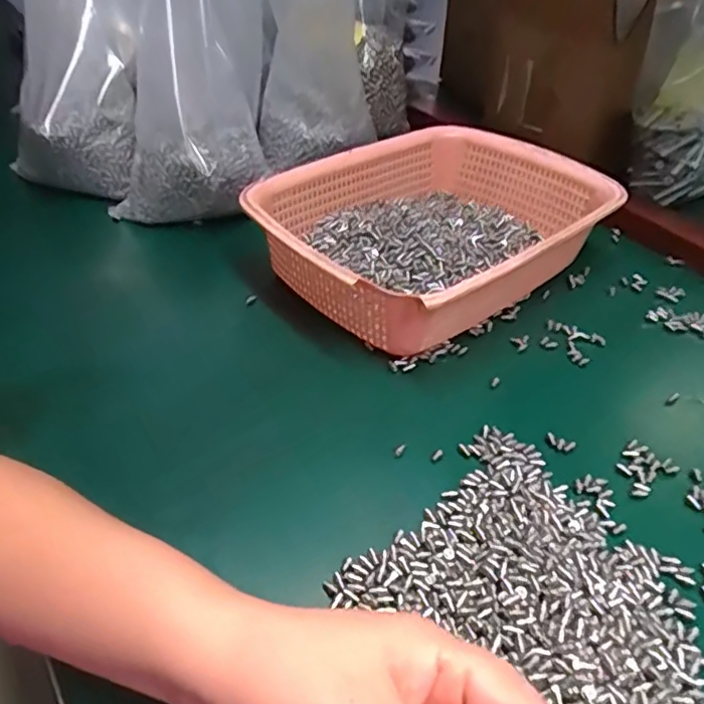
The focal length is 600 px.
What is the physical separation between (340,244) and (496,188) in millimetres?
201

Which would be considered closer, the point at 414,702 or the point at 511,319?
the point at 414,702

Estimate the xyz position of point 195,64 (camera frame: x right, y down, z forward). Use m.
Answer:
(-0.133, -0.240, 0.514)

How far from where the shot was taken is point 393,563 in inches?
12.75

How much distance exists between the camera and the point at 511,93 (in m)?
0.743

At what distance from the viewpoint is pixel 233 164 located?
556 millimetres

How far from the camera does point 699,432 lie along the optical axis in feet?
1.387

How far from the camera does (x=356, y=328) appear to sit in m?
0.461

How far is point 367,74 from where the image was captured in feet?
2.282

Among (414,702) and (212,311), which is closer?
(414,702)

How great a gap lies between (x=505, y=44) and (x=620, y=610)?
2.114 ft

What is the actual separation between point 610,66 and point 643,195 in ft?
0.446

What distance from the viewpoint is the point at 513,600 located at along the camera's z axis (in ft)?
0.985

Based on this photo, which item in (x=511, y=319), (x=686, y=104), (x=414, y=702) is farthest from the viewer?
(x=686, y=104)

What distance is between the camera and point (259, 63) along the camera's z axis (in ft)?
1.975

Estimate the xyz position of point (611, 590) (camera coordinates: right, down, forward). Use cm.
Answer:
(13.6, 12.6, 31.5)

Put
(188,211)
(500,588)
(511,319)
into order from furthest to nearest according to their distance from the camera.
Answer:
(188,211) → (511,319) → (500,588)

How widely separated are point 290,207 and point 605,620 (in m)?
0.396

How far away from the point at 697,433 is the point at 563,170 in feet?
0.870

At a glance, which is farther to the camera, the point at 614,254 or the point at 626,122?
the point at 626,122

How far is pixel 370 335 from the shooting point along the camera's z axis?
1.487 feet

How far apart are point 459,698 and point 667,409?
0.318m

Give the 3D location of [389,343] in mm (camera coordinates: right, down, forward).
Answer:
(27, -5, 447)
